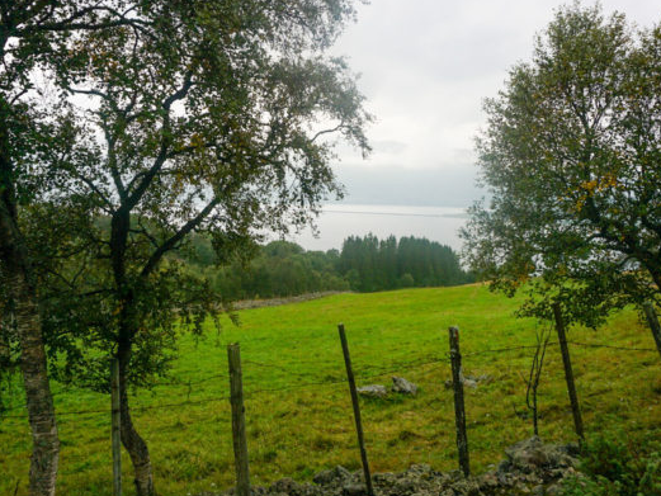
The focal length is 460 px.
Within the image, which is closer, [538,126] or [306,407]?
[538,126]

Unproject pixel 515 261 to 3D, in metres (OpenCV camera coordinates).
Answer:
(5.54, 0.41, 14.03)

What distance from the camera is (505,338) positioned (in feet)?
99.3

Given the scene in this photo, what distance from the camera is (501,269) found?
583 inches

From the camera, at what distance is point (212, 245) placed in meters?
11.8

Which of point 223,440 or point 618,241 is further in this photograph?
point 223,440

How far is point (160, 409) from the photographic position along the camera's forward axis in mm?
19829

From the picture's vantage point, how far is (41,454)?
830 centimetres

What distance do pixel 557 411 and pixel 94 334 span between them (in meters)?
14.2

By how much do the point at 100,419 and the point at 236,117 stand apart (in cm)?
1544

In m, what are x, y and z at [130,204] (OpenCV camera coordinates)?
(-4.56, -0.98, 10.44)

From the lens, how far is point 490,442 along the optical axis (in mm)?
13541

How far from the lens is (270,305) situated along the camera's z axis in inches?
2915

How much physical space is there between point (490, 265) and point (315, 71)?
845cm

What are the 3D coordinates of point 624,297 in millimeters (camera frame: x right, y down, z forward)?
(8231, 1381, 13177)

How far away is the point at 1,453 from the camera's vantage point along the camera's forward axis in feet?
50.1

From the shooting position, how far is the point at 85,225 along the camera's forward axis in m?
10.6

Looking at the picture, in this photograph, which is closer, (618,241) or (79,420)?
(618,241)

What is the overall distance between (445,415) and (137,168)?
1282 cm

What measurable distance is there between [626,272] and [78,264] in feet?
49.3

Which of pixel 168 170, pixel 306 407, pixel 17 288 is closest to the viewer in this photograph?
pixel 17 288

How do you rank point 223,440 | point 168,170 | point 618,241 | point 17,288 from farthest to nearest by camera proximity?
point 223,440 → point 618,241 → point 168,170 → point 17,288

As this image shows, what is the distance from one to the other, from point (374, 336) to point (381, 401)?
1818cm
